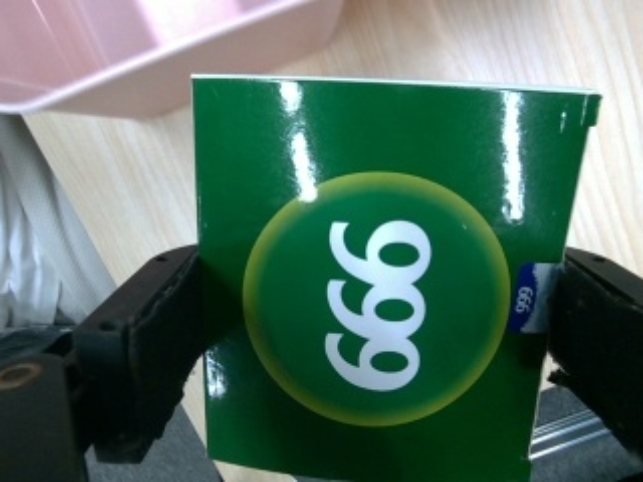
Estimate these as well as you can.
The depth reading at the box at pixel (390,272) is 8 cm.
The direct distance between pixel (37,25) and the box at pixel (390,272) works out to 28 cm.
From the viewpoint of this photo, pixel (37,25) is 25 cm away.
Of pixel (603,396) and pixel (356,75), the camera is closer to pixel (603,396).
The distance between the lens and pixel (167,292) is 7 cm.
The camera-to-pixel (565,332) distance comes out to 8 cm.
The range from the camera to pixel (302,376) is 9 cm.
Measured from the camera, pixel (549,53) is 27 cm away.
